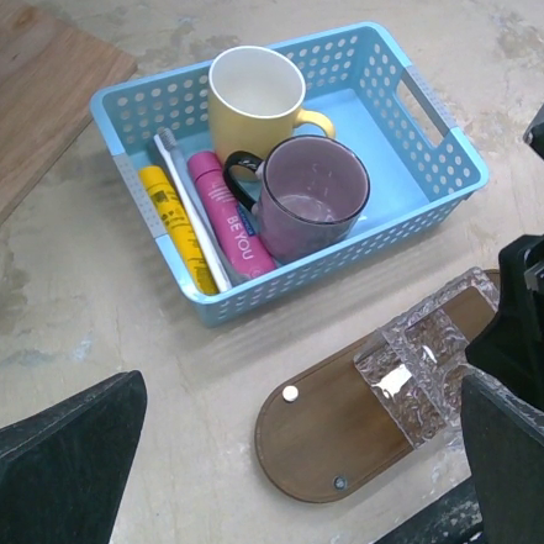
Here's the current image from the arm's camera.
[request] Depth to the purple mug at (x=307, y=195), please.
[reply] 48.4 centimetres.
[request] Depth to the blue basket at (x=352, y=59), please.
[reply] 55.9 centimetres.
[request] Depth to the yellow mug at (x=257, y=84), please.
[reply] 46.6 centimetres.
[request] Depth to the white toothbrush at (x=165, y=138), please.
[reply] 48.4 centimetres.
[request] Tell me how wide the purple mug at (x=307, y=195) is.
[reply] 9.9 centimetres.
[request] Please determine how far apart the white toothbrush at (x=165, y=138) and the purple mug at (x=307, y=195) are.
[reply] 14.0 centimetres.
